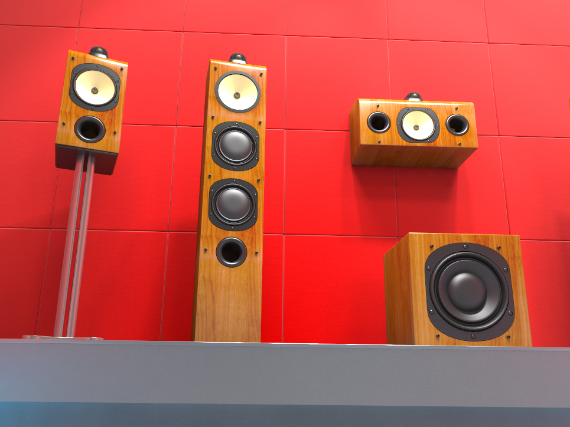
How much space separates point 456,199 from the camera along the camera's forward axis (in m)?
2.36

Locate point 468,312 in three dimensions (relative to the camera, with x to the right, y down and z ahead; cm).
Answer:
(57, 31, 162)

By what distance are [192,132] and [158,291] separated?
2.41 feet

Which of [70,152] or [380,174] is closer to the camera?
[70,152]

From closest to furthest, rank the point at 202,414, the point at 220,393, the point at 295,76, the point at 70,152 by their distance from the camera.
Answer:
the point at 220,393 → the point at 202,414 → the point at 70,152 → the point at 295,76

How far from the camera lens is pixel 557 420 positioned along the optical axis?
1.55 m

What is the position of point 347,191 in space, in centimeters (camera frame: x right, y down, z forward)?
(28, -10, 234)

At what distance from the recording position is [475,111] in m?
2.49

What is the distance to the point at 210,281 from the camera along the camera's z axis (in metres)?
1.64

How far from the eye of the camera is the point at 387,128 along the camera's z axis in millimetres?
2183

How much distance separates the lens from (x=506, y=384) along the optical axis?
1374 millimetres

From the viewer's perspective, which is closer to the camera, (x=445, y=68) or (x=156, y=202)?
(x=156, y=202)

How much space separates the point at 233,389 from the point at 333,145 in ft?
4.47

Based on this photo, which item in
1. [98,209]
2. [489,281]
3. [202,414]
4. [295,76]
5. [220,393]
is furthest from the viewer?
[295,76]

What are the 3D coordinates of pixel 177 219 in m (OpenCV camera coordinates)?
(-0.47, 0.03, 2.27)

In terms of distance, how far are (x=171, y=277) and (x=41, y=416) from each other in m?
0.81

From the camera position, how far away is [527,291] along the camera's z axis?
88.9 inches

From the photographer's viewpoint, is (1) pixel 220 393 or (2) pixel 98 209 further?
(2) pixel 98 209

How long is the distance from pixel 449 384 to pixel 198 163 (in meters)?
1.44

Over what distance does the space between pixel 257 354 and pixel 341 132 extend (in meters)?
1.34

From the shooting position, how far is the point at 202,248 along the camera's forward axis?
166 centimetres

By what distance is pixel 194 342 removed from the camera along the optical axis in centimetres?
136

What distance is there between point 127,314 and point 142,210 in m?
0.45
